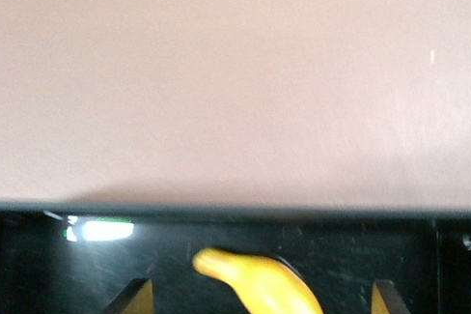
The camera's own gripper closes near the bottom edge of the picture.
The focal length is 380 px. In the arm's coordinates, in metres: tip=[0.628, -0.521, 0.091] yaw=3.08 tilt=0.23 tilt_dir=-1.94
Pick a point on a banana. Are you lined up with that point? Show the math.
Banana: pixel (288, 311)
Spot straight below the gripper: (262, 274)
Gap right in the picture ≈ 0.014 m
Gap up in the picture ≈ -0.021 m
Picture right, in the arm's axes = (cos(yaw), sin(yaw)) = (cos(3.08), sin(3.08)) = (-0.998, 0.062)
Picture up, in the arm's axes = (-sin(yaw), cos(yaw)) = (-0.062, -0.998)
Move = gap right × picture right + gap up × picture up = 0.014 × (-0.998, 0.062) + (-0.021) × (-0.062, -0.998) = (-0.013, 0.022) m
Goal = tip + move = (0.628, -0.521) + (-0.013, 0.022) = (0.615, -0.499) m
Distance to move = √((-0.013)² + 0.022²) = 0.026 m
Lined up (within 0.02 m)? 0.026 ≥ 0.02, so no
